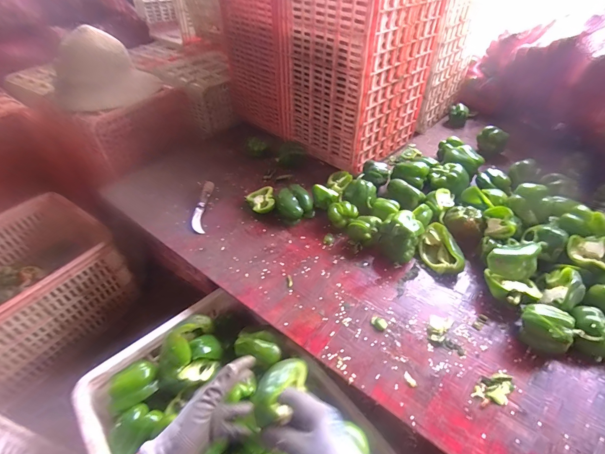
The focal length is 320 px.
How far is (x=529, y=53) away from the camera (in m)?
1.01

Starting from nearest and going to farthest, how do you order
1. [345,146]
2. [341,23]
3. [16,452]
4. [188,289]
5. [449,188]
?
1. [16,452]
2. [341,23]
3. [449,188]
4. [345,146]
5. [188,289]

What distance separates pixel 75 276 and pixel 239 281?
571mm

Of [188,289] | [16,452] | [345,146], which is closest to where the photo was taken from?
[16,452]

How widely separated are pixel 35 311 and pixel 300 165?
2.823 feet

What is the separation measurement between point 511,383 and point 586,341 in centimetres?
14.8

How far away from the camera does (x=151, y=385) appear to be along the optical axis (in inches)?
24.72

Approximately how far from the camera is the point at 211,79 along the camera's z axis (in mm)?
1339

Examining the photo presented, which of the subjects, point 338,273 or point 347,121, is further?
point 347,121

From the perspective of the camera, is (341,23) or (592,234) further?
(341,23)

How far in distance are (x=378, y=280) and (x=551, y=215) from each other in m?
0.45

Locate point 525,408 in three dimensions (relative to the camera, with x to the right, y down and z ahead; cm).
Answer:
(35.6, 28.8, 50.2)

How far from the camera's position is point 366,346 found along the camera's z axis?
1.889 ft

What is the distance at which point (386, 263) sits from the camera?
2.338ft

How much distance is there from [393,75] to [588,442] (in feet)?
2.79

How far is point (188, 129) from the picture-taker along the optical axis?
1329 mm

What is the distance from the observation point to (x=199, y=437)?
14.69 inches

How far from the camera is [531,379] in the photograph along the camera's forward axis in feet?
1.76

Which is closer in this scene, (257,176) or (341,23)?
(341,23)

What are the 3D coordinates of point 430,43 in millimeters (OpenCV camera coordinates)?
(382, -545, 929)

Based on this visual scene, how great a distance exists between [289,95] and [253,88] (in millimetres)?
272

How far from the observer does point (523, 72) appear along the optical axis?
3.486ft

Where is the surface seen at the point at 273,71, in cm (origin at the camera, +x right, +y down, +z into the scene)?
(-9.5, -51.0, 103.4)
